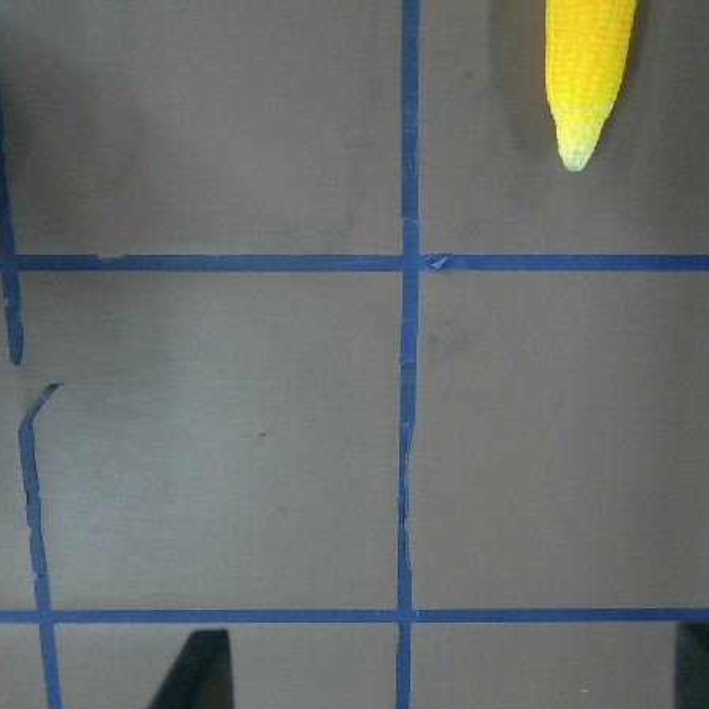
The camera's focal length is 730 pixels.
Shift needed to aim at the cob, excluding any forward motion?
right: 8.6 cm; up: 21.3 cm

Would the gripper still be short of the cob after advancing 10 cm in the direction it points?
yes

